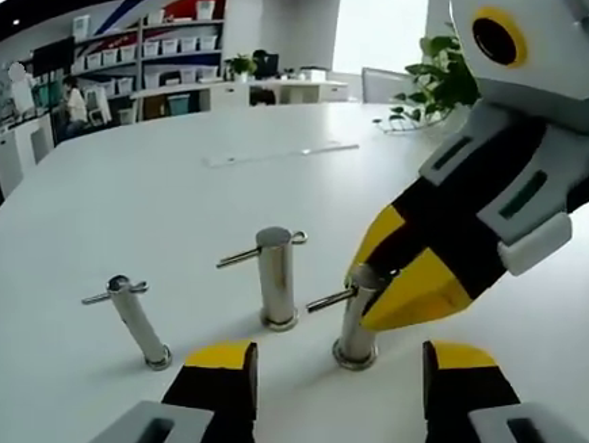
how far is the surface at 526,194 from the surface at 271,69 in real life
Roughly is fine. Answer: 150 inches
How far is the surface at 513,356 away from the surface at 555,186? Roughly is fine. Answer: 5 inches
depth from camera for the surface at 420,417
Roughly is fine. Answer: 5 inches
